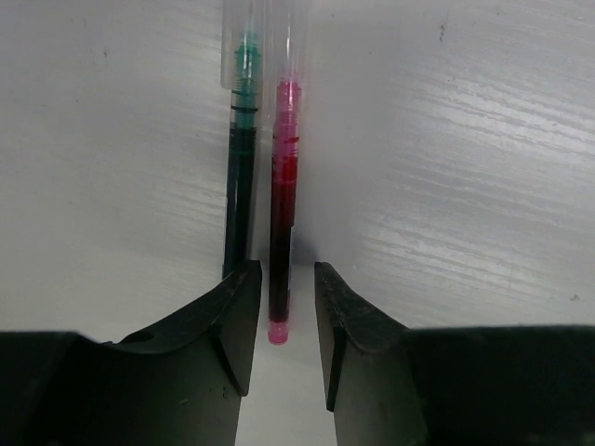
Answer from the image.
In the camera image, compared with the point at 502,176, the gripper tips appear lower.
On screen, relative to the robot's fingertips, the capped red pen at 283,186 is higher.
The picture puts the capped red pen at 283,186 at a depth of 5 inches.
